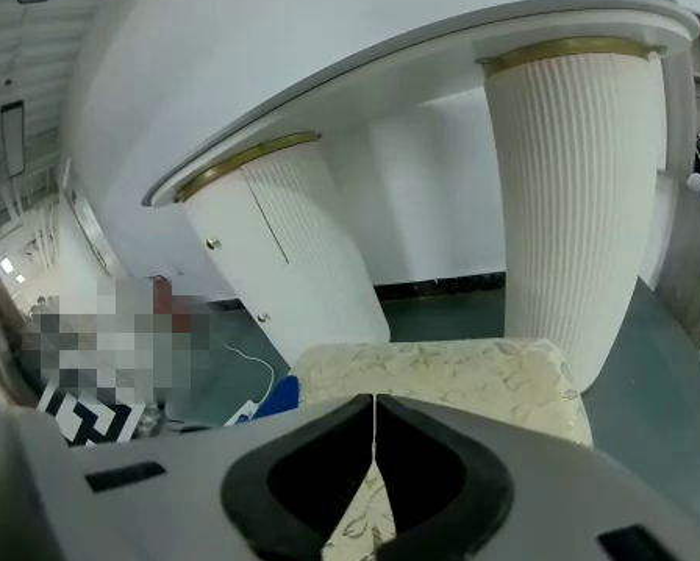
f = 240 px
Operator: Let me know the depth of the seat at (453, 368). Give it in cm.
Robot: 22
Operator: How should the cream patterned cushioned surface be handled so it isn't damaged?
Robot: Keep sharp or dirty things off it and press on it only gently, so the covering doesn't tear or stain.
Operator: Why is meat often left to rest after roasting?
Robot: So it keeps more of its juices.
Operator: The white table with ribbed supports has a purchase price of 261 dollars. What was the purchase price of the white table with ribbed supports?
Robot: The white table's purchase price was 261 dollars.
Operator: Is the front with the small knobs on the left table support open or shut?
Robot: It looks shut.
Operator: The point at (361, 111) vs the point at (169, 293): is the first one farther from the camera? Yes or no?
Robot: No
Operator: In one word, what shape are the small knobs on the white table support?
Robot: Round
